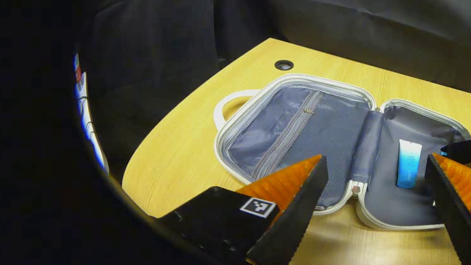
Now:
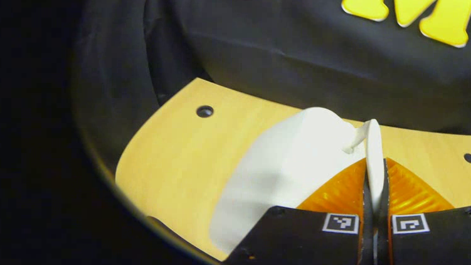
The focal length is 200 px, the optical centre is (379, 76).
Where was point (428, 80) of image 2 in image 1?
out of view
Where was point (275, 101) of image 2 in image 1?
[354, 59]
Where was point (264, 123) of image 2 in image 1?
[347, 77]
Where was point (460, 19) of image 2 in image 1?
out of view
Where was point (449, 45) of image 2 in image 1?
out of view
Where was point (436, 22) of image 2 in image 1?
out of view
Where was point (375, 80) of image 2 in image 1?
[451, 41]
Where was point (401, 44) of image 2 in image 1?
out of view
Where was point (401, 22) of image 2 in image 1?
out of view
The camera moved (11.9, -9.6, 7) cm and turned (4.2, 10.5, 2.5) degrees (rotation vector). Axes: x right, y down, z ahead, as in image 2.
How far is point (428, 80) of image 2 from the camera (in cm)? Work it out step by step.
Same point in image 1: out of view, so can't triangulate
Depth ≈ 57.0 cm
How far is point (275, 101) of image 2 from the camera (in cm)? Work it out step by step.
Same point in image 1: (354, 59)
Lens distortion: too large to triangulate
Depth ≈ 55.2 cm
